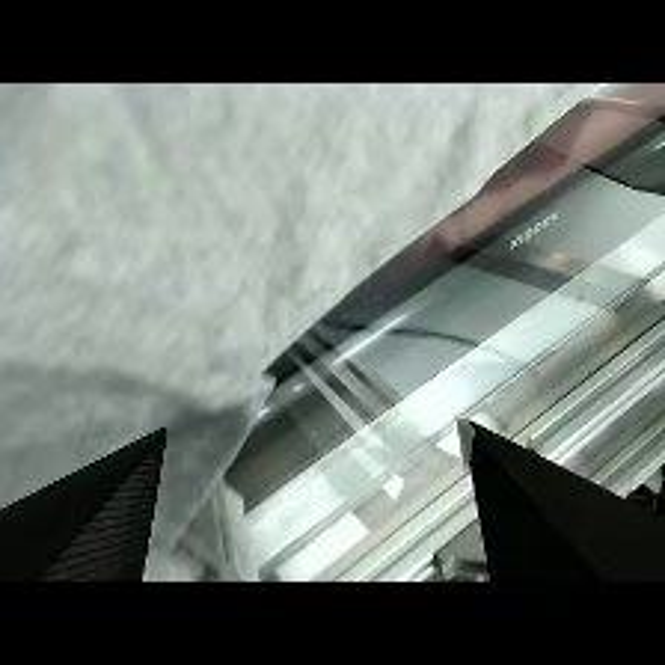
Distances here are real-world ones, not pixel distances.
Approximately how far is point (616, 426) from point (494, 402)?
12.1cm

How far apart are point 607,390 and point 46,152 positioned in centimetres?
32.7

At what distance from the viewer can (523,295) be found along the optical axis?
284 mm

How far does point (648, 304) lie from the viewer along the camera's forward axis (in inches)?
14.18

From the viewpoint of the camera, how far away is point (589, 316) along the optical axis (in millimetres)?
327

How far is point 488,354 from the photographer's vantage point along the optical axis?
0.291m

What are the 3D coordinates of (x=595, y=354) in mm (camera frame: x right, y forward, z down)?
(143, 356, 5)

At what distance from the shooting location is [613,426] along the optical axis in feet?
1.296

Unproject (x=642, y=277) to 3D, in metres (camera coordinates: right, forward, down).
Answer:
(0.157, 0.337, -0.031)

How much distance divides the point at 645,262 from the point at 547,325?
6.4 centimetres

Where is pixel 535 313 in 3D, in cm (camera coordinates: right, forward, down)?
(9.4, 29.6, -1.3)

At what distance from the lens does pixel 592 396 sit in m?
0.379

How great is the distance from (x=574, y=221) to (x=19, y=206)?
0.216 metres

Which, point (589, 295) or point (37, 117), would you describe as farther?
point (589, 295)

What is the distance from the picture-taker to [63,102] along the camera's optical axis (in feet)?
0.437

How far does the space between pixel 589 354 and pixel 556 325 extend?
5.2 cm

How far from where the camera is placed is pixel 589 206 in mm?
283

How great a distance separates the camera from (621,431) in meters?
0.412
